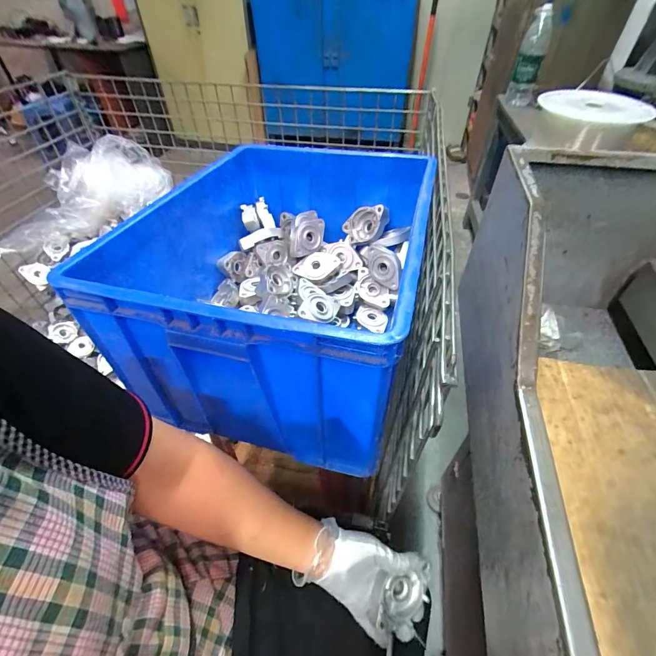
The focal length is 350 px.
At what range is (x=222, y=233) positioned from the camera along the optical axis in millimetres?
754

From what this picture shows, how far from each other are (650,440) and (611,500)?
81mm

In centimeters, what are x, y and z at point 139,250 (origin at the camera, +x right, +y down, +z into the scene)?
(-27.5, -11.3, 51.1)

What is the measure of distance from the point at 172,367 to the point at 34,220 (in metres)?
0.965

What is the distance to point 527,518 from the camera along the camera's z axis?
26.2 centimetres

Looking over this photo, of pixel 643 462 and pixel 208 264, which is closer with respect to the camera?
pixel 643 462

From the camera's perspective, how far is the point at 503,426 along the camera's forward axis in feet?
1.104

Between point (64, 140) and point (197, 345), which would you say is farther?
point (64, 140)

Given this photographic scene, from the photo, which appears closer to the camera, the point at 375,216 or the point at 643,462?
the point at 643,462

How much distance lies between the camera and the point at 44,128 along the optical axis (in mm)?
1100

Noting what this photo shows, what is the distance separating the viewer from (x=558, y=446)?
0.304 metres

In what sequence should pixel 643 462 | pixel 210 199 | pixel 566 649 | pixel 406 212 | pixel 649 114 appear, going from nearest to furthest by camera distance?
pixel 566 649 → pixel 643 462 → pixel 210 199 → pixel 406 212 → pixel 649 114

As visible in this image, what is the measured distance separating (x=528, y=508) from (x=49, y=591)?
1.000ft

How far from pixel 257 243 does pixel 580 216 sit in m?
0.560

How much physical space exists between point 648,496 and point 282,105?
1.178 metres

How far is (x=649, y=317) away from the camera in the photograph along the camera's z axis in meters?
0.483

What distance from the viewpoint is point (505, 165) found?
1.492 ft

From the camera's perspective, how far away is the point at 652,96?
4.271 ft

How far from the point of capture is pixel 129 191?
45.58 inches

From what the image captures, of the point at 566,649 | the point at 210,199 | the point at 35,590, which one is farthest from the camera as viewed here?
the point at 210,199

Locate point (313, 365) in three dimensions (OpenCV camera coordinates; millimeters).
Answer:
(-15, 39, 365)

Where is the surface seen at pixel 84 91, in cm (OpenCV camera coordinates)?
(-81.2, -78.7, 116.9)

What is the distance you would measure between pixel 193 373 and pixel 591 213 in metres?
0.604
